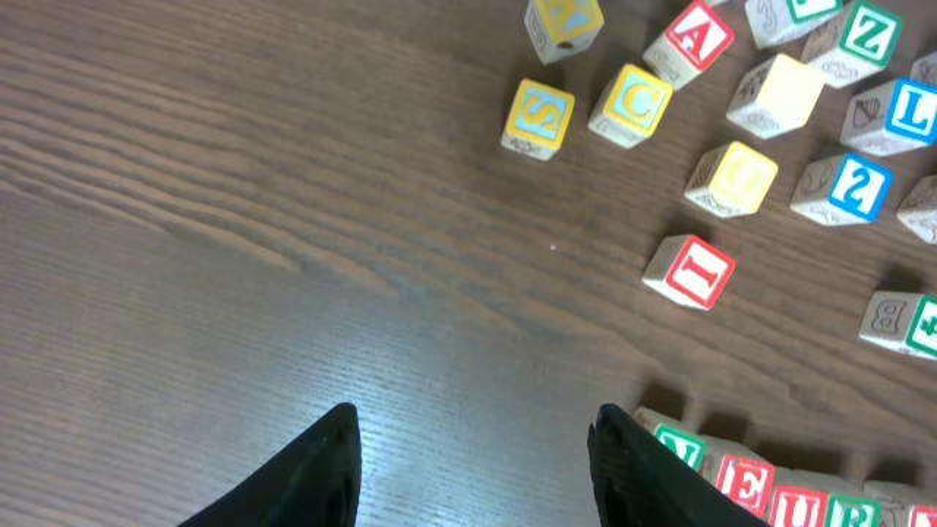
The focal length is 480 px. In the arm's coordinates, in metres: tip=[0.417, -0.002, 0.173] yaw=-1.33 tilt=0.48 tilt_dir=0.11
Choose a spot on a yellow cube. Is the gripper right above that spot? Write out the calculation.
Yellow cube: at (734, 176)
Spot straight below the gripper: (448, 326)
Offset right in the image ~ 0.151 m
Offset up in the image ~ 0.085 m
Image right, in the arm's axes = (cos(yaw), sin(yaw)) = (cos(-1.33), sin(-1.33)) = (0.238, -0.971)
Image up, in the arm's axes = (-sin(yaw), cos(yaw)) = (0.971, 0.238)
Move = offset right * image right + offset up * image up = 0.151 * (0.238, -0.971) + 0.085 * (0.971, 0.238) = (0.118, -0.126) m
Target = tip + move = (0.417, -0.002) + (0.118, -0.126) = (0.535, -0.128) m
Distance to move = sqrt(0.118**2 + (-0.126)**2) = 0.173 m
Lined up (within 0.02 m)? 0.173 >= 0.02, so no
